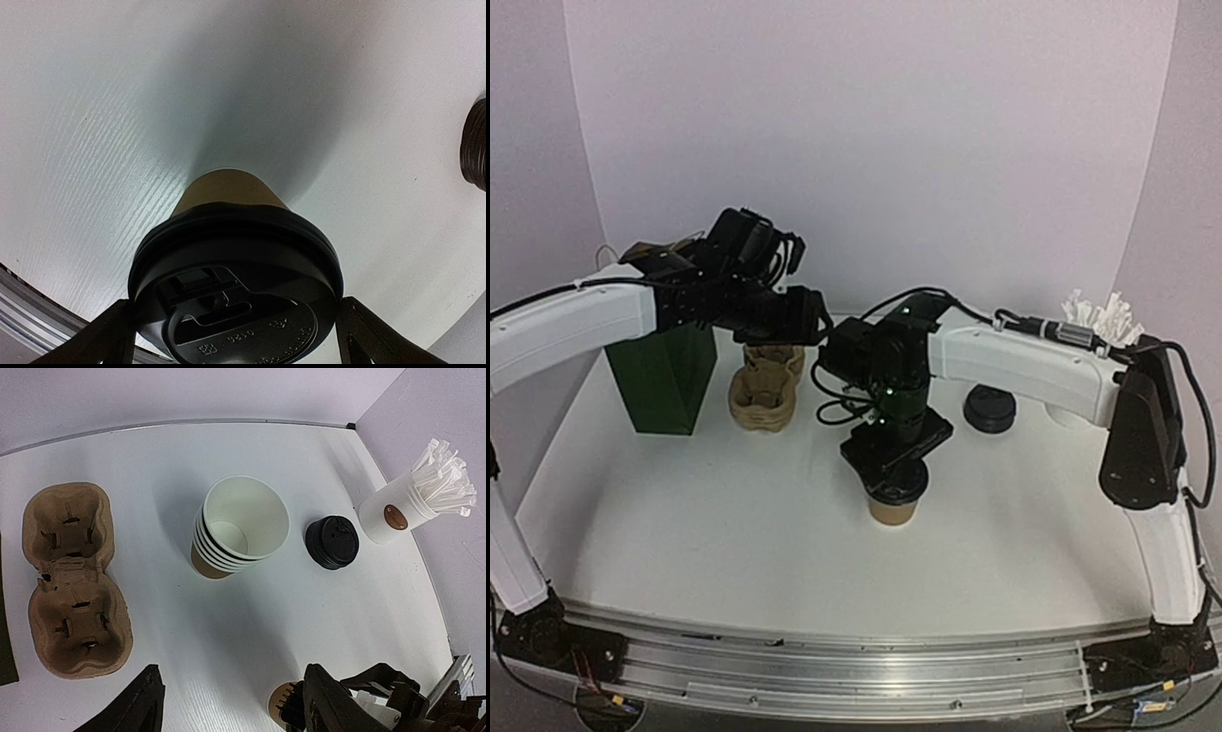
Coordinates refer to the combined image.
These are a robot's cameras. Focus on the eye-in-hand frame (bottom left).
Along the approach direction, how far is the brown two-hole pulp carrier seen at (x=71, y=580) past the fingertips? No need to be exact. Along the tool axis, the brown two-hole pulp carrier seen at (x=71, y=580) sits beyond the tool tip by 122 mm.
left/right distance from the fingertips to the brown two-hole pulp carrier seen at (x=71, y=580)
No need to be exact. In the left-right direction, the brown two-hole pulp carrier seen at (x=71, y=580) is displaced from the claw by 164 mm to the left.
